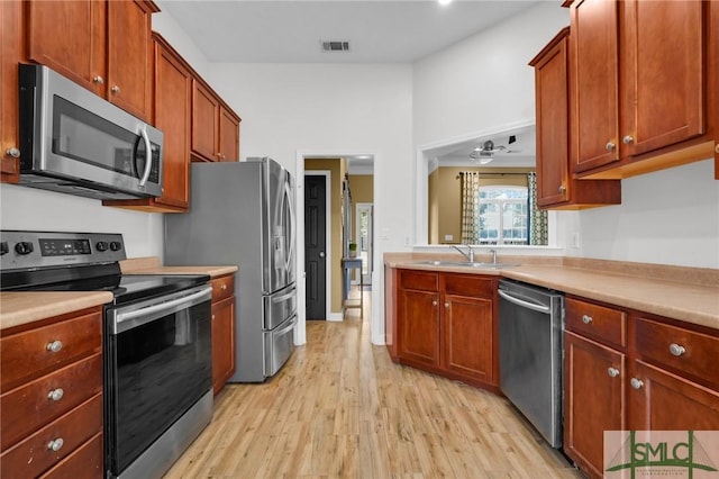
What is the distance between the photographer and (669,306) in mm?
1140

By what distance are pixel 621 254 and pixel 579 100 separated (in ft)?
3.12

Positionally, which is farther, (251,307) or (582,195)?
(251,307)

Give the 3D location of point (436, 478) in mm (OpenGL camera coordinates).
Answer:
(360, -1118, -1661)

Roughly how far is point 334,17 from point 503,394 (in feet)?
10.8

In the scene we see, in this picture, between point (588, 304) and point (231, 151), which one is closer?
point (588, 304)

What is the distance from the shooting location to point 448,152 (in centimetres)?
372

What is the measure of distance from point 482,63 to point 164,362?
339 centimetres

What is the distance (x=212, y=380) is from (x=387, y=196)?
2.41 meters

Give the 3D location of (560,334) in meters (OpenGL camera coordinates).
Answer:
(1.00, -0.47, -1.77)

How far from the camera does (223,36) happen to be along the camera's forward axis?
3334 mm

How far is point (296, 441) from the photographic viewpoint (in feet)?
6.51

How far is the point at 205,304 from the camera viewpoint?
211 cm

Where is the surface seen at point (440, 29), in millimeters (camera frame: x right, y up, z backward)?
(746, 1920, -3250)

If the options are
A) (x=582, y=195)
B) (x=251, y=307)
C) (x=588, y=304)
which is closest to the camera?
(x=588, y=304)

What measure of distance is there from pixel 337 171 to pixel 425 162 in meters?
1.56

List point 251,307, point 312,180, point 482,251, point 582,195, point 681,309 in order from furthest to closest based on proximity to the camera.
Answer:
point 312,180 → point 482,251 → point 251,307 → point 582,195 → point 681,309

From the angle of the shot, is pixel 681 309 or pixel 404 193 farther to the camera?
pixel 404 193

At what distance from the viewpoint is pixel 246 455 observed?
6.09 ft

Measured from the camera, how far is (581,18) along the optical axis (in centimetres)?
196

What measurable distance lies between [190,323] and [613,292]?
203 cm

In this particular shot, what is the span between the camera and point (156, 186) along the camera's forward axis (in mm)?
2166

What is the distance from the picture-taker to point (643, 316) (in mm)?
1266
